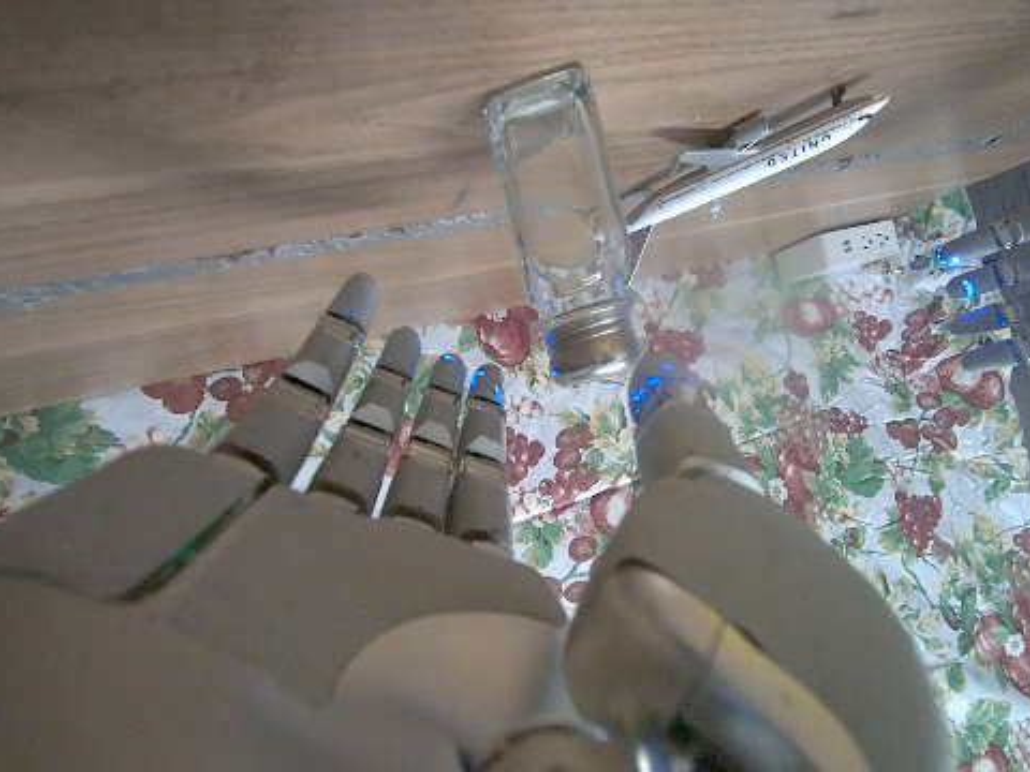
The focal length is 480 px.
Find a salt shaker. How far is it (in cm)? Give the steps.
Position in the image: (561, 221)
Edges: (515, 238), (623, 213)
Size in the image = √((623 − 515)² + (238 − 213)²) = 111 px
Actual size ≈ 3.8 cm
Depth = focal length × actual size ÷ size in the image = 480 × 3.8 ÷ 111 = 16.4 cm
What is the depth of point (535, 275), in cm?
17.2
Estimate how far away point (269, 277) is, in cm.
27.4
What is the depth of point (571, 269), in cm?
16.7
